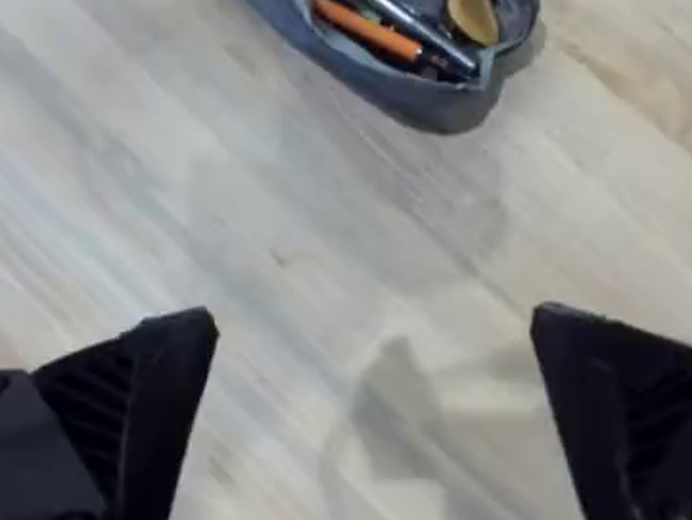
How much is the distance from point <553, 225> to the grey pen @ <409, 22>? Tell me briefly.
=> roughly 145 mm
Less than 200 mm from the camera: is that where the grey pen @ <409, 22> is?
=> no
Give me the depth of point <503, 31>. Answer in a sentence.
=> The depth is 406 mm.
